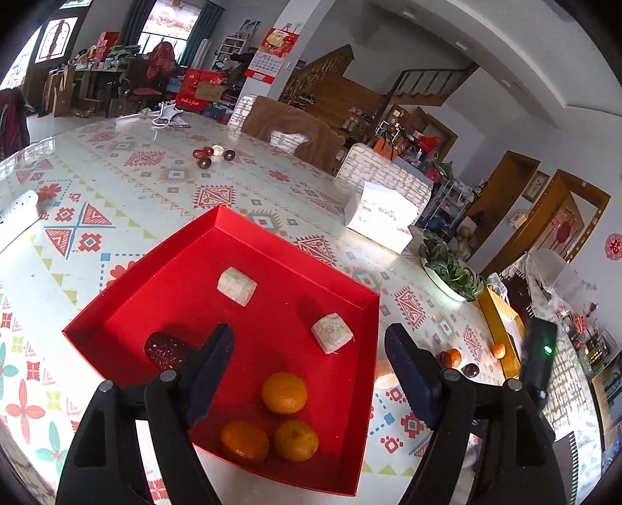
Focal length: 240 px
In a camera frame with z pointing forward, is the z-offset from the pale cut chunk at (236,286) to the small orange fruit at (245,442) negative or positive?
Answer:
negative
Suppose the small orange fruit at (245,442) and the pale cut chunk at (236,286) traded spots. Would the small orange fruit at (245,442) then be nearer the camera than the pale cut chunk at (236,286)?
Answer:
no
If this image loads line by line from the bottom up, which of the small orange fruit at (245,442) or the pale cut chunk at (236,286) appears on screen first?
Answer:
the small orange fruit
